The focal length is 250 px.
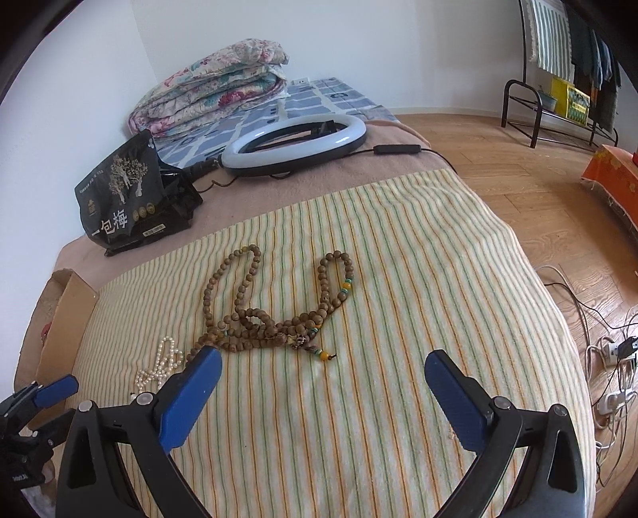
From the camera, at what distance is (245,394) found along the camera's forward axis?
15.2 centimetres

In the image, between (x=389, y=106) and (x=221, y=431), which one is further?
(x=389, y=106)

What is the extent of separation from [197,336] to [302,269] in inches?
4.26

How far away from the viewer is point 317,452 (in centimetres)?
12.2

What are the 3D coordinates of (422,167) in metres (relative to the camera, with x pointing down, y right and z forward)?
(-0.142, 0.132, 0.277)

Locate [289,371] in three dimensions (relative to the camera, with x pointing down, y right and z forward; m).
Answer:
(0.064, -0.021, 0.157)

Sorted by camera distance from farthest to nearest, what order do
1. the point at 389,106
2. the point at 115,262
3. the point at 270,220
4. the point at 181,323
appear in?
1. the point at 389,106
2. the point at 115,262
3. the point at 270,220
4. the point at 181,323

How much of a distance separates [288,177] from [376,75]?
137.3 centimetres

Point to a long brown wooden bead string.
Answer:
(270, 330)

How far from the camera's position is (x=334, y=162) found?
0.318 metres

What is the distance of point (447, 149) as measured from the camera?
92.9 cm

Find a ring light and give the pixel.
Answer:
(295, 144)

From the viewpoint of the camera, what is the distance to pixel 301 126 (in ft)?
1.423

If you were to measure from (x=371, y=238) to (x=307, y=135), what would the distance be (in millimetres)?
275

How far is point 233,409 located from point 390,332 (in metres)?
0.123

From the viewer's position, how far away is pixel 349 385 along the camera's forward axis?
0.474 ft

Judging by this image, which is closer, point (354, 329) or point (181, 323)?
point (354, 329)

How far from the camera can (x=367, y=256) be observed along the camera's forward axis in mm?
200

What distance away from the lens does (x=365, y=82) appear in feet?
3.680
